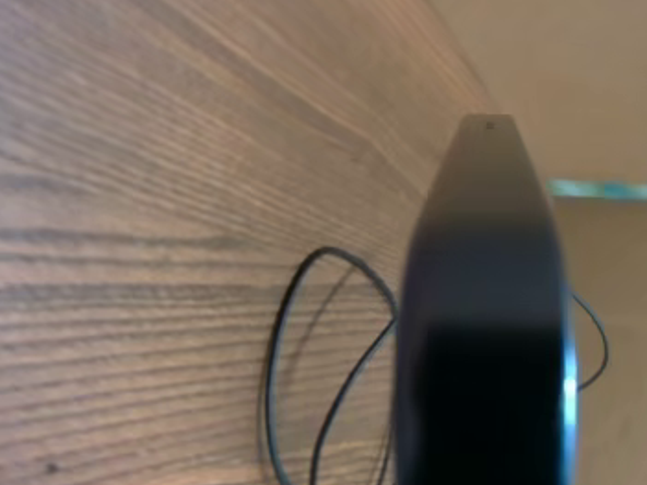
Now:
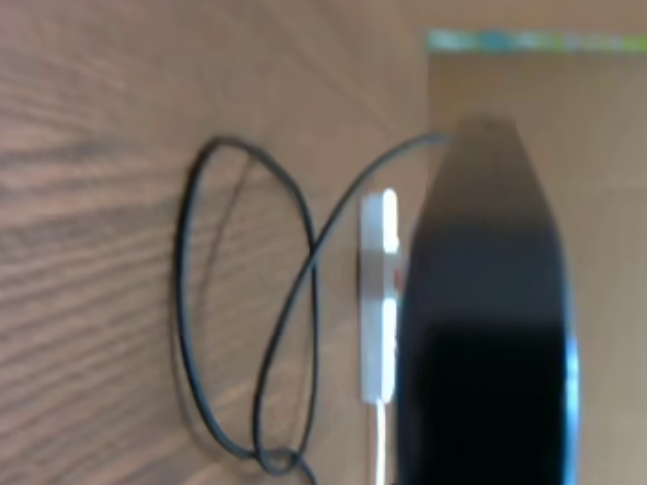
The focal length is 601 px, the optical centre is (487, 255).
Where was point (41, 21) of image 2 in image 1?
[214, 161]
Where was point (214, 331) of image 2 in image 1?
[298, 394]
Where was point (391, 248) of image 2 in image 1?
hidden
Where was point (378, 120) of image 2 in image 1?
hidden
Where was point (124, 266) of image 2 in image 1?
[235, 327]
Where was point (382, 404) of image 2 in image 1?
out of view
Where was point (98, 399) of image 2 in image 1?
[197, 418]
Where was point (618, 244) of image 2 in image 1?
out of view
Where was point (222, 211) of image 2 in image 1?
[321, 302]
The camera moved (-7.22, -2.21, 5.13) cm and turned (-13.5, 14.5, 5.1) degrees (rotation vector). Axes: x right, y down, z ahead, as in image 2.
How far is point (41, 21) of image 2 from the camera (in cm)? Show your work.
Match in image 1: (214, 161)
Lens distortion: too large to triangulate
Estimated depth ≈ 18.9 cm
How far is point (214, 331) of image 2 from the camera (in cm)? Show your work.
Match in image 1: (298, 394)
Lens distortion: small
Corrected for the turn = (298, 394) rotated by (13.5, -14.5, -5.1) degrees = (130, 282)
Parallax in x = 130 - 214 = -84 px
Pixels from centre = 130 - 487 = -357 px
Depth = (focal length × move right - pixels from centre × move ahead) / parallax = (601 × (-7.22) - (-357) × 5.13) / (-84) = (-4339.22 - (-1831.41)) / (-84) = -2507.81 / (-84) = 29.9 cm
